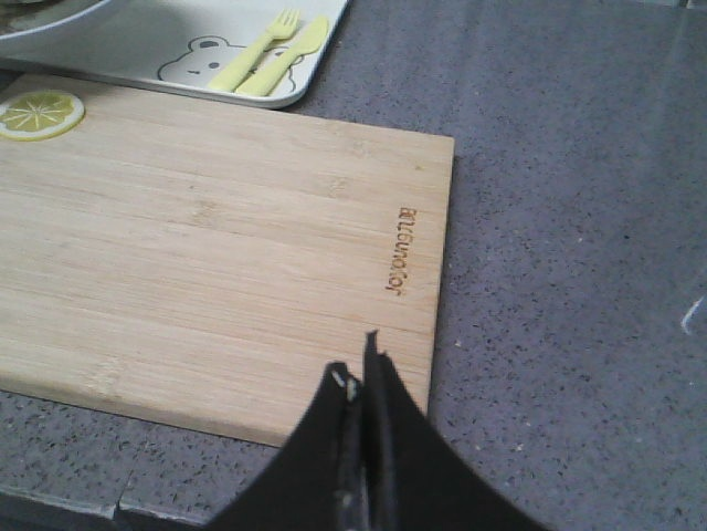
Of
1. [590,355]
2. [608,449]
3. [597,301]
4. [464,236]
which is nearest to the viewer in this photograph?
[608,449]

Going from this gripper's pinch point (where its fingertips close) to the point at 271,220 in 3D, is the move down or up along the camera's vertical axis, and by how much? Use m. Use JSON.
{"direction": "up", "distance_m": 0.051}

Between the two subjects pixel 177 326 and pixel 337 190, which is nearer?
pixel 177 326

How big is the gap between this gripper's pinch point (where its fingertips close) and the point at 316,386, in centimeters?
13.8

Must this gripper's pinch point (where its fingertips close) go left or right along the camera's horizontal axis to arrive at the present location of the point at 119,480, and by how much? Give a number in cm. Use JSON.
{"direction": "left", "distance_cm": 10.1}

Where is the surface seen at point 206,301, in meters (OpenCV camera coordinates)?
(-0.074, 0.025, 0.279)

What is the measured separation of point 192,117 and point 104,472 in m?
0.246

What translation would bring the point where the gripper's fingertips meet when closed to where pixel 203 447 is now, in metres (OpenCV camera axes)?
(-0.068, 0.055, 0.128)

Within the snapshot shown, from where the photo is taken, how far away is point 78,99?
394mm

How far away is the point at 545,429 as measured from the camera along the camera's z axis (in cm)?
25.9

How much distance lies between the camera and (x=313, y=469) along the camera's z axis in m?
0.074

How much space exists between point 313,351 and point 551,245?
0.178 m

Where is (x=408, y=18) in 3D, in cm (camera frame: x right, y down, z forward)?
(6.1, -24.7, 57.7)

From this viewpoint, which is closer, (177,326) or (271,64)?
(177,326)

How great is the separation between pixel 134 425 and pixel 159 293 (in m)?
0.065

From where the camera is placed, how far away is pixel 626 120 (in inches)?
18.11

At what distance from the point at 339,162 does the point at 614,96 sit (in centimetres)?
28.1

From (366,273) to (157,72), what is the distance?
284 mm

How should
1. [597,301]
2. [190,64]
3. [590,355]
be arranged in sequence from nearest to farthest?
1. [590,355]
2. [597,301]
3. [190,64]

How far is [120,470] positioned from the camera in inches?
9.28

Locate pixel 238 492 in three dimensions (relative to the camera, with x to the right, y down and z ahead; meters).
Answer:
(-0.047, 0.101, 0.232)

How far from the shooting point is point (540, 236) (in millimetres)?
354

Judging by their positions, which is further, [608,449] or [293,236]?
[293,236]

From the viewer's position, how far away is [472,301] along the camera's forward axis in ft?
1.021

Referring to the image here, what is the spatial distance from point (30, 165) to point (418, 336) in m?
0.264

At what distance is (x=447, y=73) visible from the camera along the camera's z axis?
0.499 meters

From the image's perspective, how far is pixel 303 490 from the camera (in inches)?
2.73
